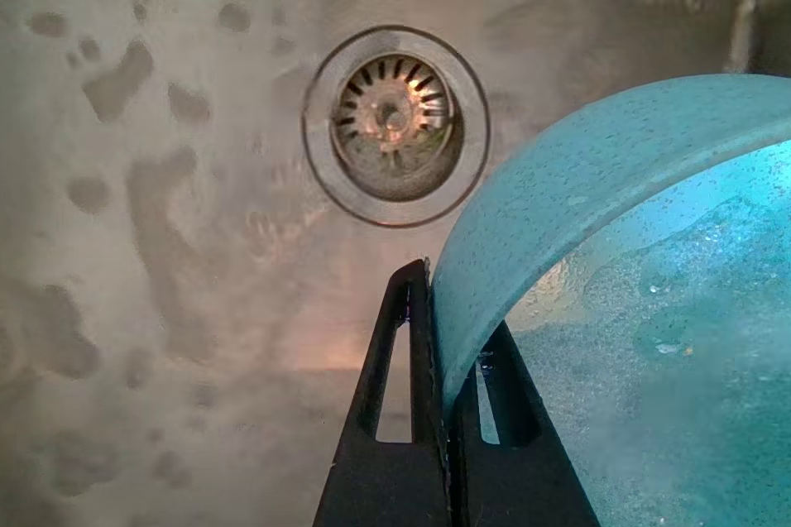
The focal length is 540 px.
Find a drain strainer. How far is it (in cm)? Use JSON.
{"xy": [397, 110], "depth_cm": 30.0}
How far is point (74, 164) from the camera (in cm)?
26.7
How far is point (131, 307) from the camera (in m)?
0.291
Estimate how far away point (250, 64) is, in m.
0.275
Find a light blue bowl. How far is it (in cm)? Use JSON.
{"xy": [698, 373], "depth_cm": 17.7}
